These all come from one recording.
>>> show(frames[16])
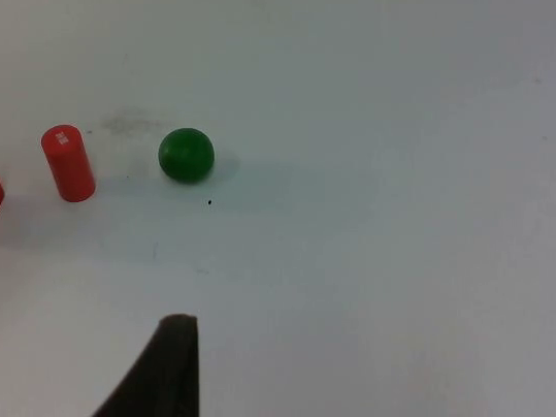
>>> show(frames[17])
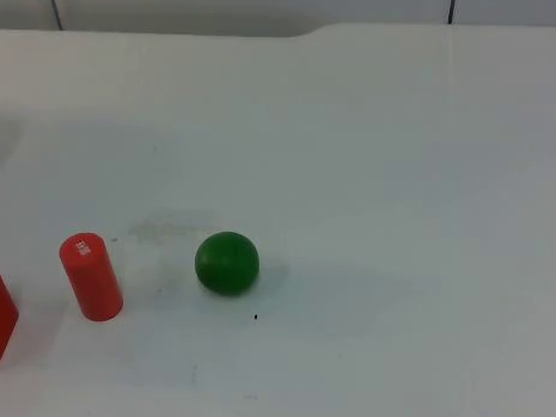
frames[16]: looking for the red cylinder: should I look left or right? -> Left.
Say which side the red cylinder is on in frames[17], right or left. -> Left.
